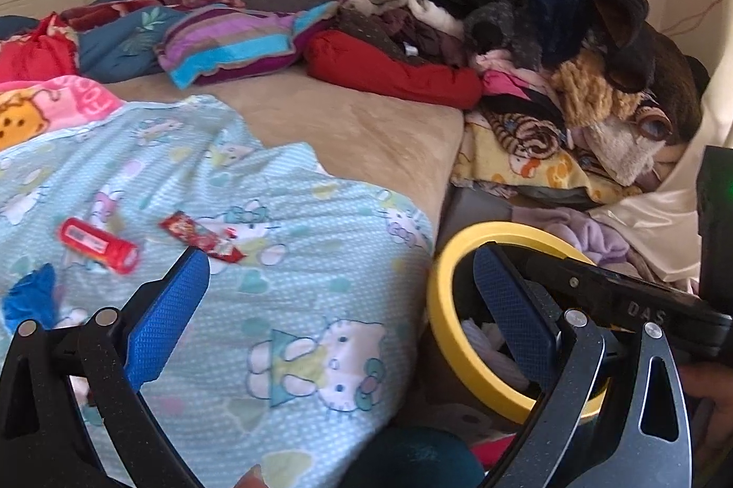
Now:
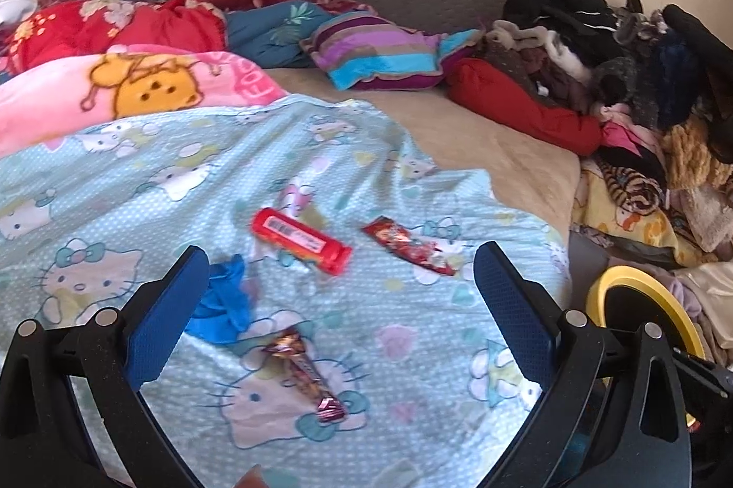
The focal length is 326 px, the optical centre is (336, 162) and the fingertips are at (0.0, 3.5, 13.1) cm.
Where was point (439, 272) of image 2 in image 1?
[225, 260]
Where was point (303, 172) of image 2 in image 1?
[113, 179]
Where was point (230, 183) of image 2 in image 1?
[52, 201]
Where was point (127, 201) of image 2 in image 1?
out of view
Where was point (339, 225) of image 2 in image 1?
[139, 224]
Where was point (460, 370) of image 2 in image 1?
[235, 364]
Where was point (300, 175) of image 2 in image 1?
[110, 182]
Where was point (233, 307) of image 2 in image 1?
[37, 309]
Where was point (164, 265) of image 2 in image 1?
[2, 281]
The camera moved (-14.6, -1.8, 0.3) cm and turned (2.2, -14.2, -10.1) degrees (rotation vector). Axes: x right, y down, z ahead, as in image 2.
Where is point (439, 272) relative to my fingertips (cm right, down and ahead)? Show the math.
Match in image 1: (225, 260)
Lens distortion: too large to triangulate
Depth ≈ 29.0 cm
Right of the camera ≈ 9.9 cm
Down from the camera ≈ 10.6 cm
From the fingertips = (right, down, depth) - fingertips = (9.9, 10.6, 29.0) - (0.0, 3.5, 13.1) = (9.9, 7.1, 15.9) cm
If I closed now, would that point be between the fingertips? no
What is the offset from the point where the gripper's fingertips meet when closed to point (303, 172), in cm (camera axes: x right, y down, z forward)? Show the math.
Match in image 1: (113, 179)
Lens distortion: too large to triangulate
Depth ≈ 38.8 cm
Right of the camera = (x - centre x) * depth / focal length = (303 - 336) * 38.8 / 326 = -3.9 cm
Down from the camera = (y - centre y) * depth / focal length = (172 - 162) * 38.8 / 326 = 1.2 cm
From the fingertips = (right, down, depth) - fingertips = (-3.9, 1.2, 38.8) - (0.0, 3.5, 13.1) = (-3.9, -2.3, 25.7) cm
If I closed now, would that point be between the fingertips? no
